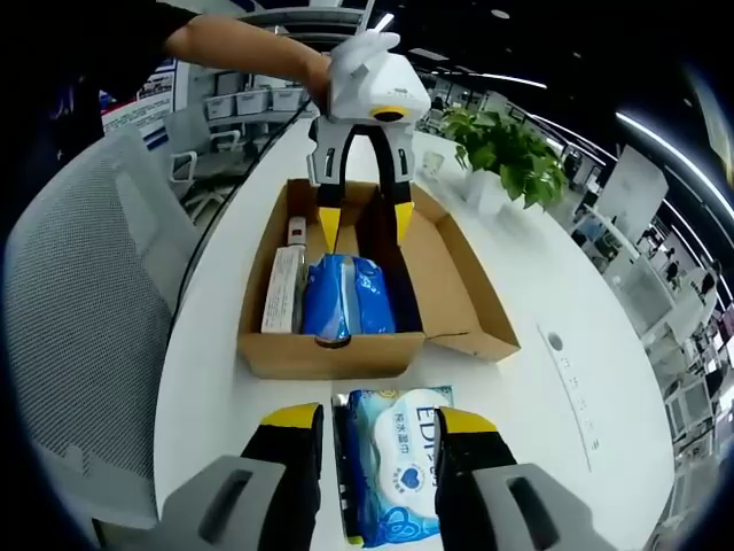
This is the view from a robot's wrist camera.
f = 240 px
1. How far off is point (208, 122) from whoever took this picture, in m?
Roughly 1.394 m.
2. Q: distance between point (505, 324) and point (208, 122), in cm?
Roughly 265.0 cm.
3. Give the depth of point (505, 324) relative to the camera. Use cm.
Roughly 29.1 cm.
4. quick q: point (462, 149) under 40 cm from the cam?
No.
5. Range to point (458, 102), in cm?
Roughly 456.2 cm.
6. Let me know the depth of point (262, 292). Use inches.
Roughly 9.1 in.
